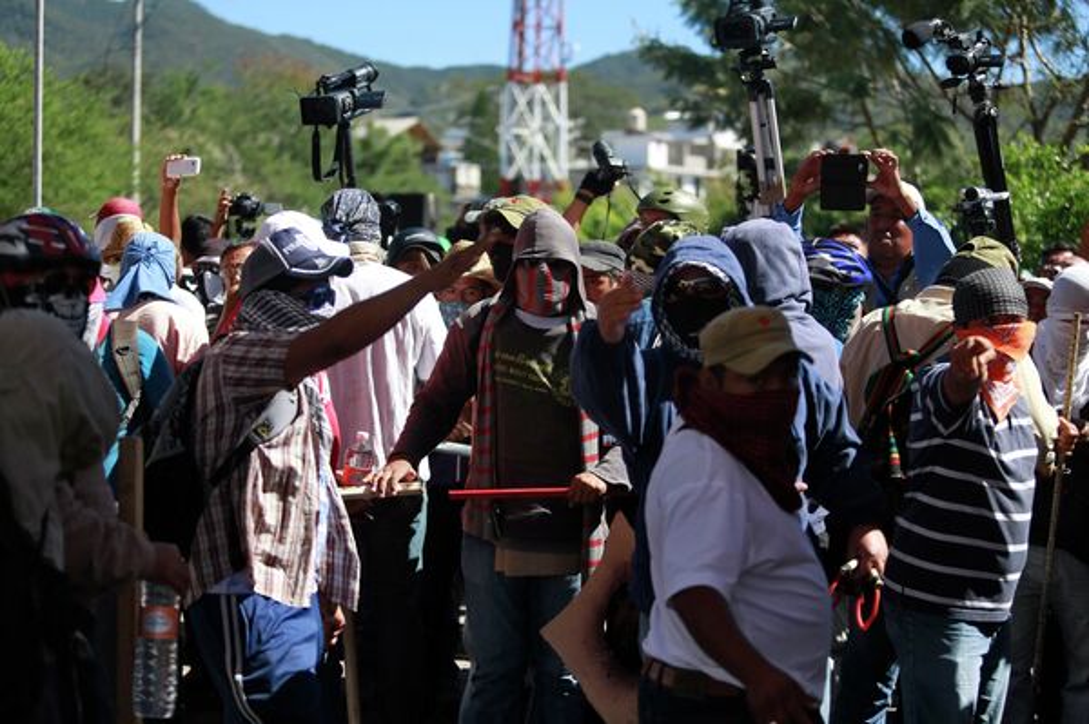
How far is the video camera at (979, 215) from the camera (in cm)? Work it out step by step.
Edges: (957, 202), (1008, 202)
Actual span ~ 22.0 cm
Apparent span = 1008 - 957 = 51 px
Focal length ~ 1870 px
Depth = focal length * actual span / apparent span = 1870 * 22.0 / 51 = 806.7 cm
